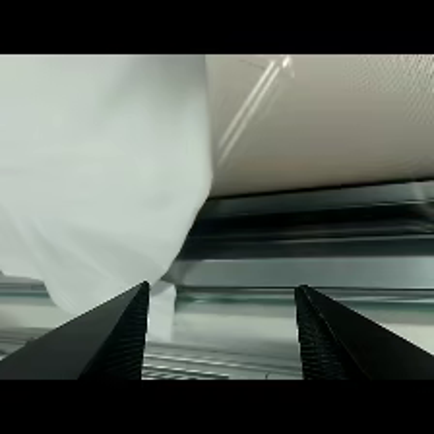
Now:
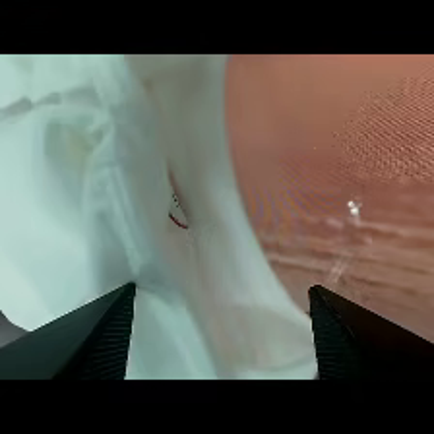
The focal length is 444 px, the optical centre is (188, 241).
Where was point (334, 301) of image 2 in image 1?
on the gripper
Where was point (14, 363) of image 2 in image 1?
on the gripper
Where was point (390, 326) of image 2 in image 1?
on the gripper
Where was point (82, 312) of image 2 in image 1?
on the gripper
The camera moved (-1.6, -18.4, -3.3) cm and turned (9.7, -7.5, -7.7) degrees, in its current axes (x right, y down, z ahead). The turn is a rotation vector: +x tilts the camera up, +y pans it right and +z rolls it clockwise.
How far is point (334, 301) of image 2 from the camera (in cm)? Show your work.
Match in image 1: it moves with the camera, so can't triangulate
Depth by eye ≈ 14.6 cm
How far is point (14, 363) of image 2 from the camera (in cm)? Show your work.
Match in image 1: it moves with the camera, so can't triangulate
Depth by eye ≈ 10.9 cm
